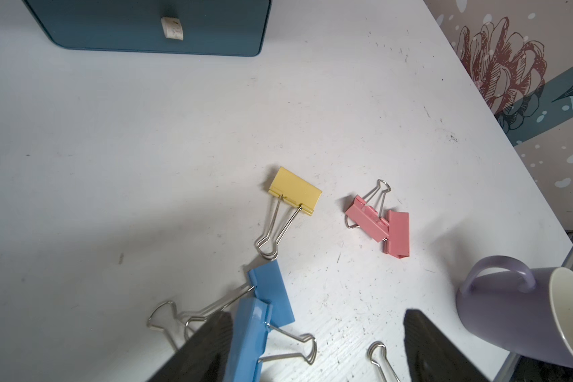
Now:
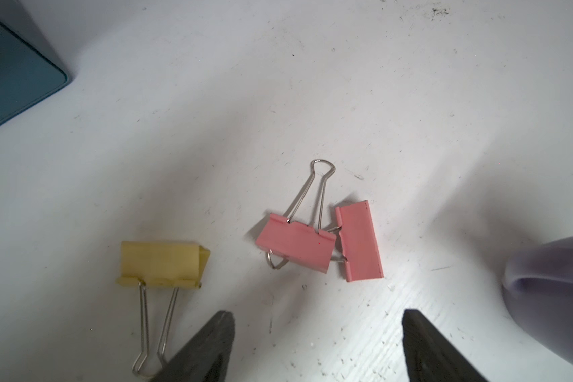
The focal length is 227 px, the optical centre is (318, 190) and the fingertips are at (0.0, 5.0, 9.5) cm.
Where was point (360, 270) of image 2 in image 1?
[396, 248]
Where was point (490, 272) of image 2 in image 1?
[452, 285]
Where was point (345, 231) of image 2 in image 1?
[391, 224]
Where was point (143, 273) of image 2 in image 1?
[285, 191]
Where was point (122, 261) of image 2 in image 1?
[275, 178]
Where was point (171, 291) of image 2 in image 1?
[294, 209]
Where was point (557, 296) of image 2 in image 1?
[488, 293]
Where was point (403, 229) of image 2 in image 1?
[416, 240]
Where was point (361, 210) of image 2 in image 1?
[404, 216]
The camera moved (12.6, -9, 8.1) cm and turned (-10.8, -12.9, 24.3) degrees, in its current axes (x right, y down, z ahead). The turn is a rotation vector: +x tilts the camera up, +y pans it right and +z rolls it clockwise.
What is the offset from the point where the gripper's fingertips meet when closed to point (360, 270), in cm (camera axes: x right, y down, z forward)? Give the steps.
Same point in image 1: (396, 248)
Lens distortion: small
With the camera's turn undone = (396, 248) rotated by (10.8, 12.9, -24.3) degrees = (466, 157)
Parallax in y = 157 − 270 = -113 px
Pixels from centre = 157 − 190 = -33 px
Depth = (focal length × move down − pixels from centre × move ahead) ÷ parallax = (227 × (-9) − (-33) × 8.1) ÷ (-113) = (-2043 − (-267.3)) ÷ (-113) = -1775.7 ÷ (-113) = 15.7 cm
Right of the camera ≈ 2.9 cm
Down from the camera ≈ 5.2 cm
From the fingertips = (right, down, depth) − fingertips = (2.9, 5.2, 15.7) − (0.0, 5.0, 9.5) = (2.9, 0.2, 6.2) cm
If I closed now, would that point be between the fingertips? no
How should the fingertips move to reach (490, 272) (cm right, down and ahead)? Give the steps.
Same point in image 1: (452, 285)
Lens distortion: small
With the camera's turn undone = (452, 285) rotated by (10.8, 12.9, -24.3) degrees = (549, 169)
Parallax in y = 169 − 272 = -103 px
Pixels from centre = 169 − 190 = -21 px
Depth = (focal length × move down − pixels from centre × move ahead) ÷ parallax = (227 × (-9) − (-21) × 8.1) ÷ (-103) = (-2043 − (-170.1)) ÷ (-103) = -1872.9 ÷ (-103) = 18.2 cm
Right of the camera ≈ 13.9 cm
Down from the camera ≈ 6.2 cm
From the fingertips = (right, down, depth) − fingertips = (13.9, 6.2, 18.2) − (0.0, 5.0, 9.5) = (13.9, 1.2, 8.7) cm
If I closed now, would that point be between the fingertips? no
